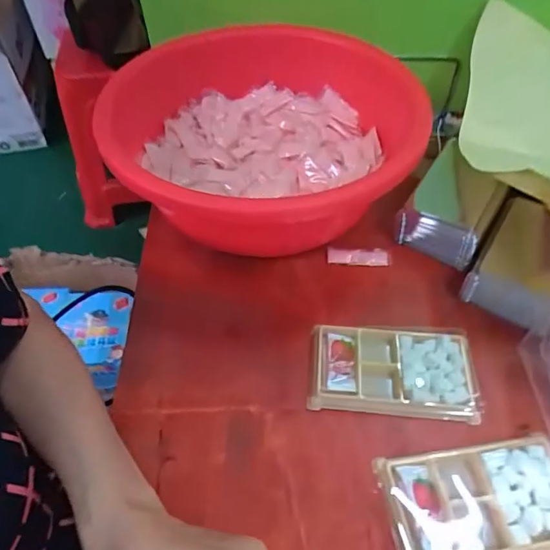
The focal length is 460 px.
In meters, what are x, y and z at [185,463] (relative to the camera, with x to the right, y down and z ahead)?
(-0.070, 0.146, 0.355)

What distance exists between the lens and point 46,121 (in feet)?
5.803

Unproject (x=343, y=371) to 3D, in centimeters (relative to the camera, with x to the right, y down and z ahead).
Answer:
(5.7, 8.1, 38.3)

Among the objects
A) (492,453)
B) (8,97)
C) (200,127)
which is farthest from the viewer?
(8,97)

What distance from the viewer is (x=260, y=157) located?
510mm

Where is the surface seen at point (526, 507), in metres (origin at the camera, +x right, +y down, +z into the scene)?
(0.175, 0.162, 0.318)

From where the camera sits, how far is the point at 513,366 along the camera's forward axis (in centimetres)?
38.7

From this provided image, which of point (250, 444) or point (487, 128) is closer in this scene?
point (250, 444)

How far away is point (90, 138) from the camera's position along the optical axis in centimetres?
130.9

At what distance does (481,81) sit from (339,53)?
0.163 m

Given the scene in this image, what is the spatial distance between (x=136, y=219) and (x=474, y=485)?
119.6cm

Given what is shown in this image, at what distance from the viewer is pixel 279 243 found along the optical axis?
1.338ft

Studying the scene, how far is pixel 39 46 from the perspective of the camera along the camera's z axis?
64.92 inches

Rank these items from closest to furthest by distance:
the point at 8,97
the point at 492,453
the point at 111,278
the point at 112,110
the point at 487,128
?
the point at 492,453 < the point at 487,128 < the point at 112,110 < the point at 111,278 < the point at 8,97

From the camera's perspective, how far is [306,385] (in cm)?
38.3

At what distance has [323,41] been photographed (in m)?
0.495

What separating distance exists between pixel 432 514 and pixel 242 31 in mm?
487

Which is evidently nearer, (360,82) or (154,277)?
(154,277)

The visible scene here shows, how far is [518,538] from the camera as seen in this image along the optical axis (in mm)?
309

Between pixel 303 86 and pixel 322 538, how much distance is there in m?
0.481

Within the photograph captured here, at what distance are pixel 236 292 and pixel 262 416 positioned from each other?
127mm

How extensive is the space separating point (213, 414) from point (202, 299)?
0.118 metres

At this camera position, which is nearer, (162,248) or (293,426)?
(293,426)
